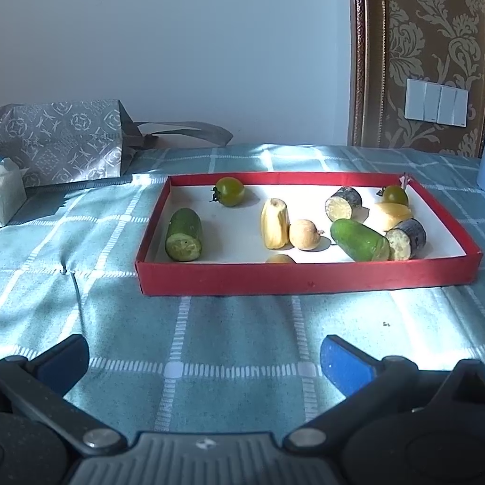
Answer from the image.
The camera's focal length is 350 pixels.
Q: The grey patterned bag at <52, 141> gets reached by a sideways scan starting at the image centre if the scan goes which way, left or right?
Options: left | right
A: left
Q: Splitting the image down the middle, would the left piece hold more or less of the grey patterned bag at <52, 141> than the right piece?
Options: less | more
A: more
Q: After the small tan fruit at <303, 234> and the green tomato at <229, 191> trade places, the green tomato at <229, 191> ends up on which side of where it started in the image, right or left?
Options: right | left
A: right
